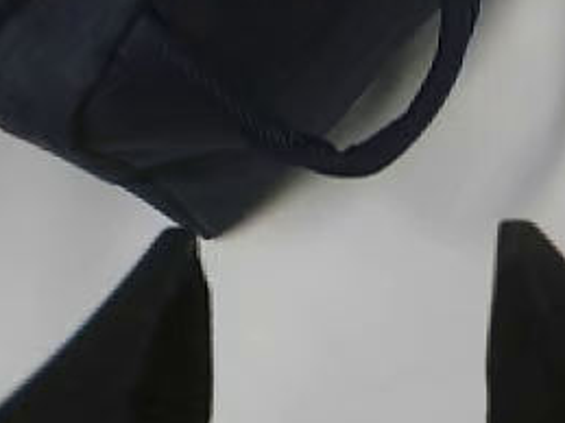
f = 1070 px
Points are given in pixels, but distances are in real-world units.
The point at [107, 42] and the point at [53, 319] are 22.3 cm apart.
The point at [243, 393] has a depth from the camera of 50.2 cm.
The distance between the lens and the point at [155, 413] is 9.5 cm.
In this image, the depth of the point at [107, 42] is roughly 34.4 cm.
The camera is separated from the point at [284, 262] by 50.5 cm.
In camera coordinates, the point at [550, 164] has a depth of 47.6 cm.
